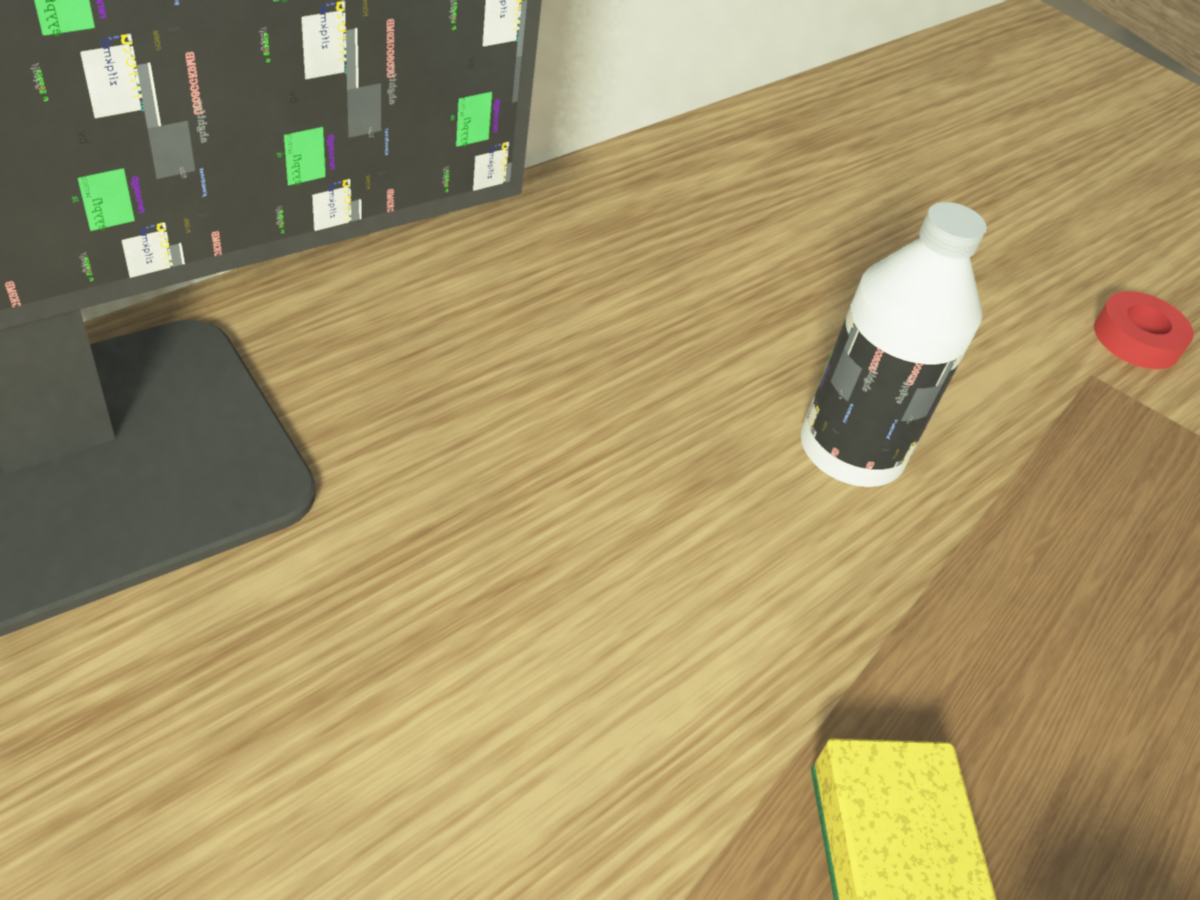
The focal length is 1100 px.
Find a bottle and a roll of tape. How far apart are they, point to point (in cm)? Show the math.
Bottle: at (897, 352), depth ~ 58.3 cm
Roll of tape: at (1138, 342), depth ~ 76.3 cm
Gap across the image ~ 21.7 cm
Depth gap = 76.3 - 58.3 = 18.0 cm
Distance = sqrt(gap across the image**2 + depth gap**2) = sqrt(21.7**2 + 18.0**2) = 28.2 cm
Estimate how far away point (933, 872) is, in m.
0.467
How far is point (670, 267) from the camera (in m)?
0.775
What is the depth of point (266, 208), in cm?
53.1
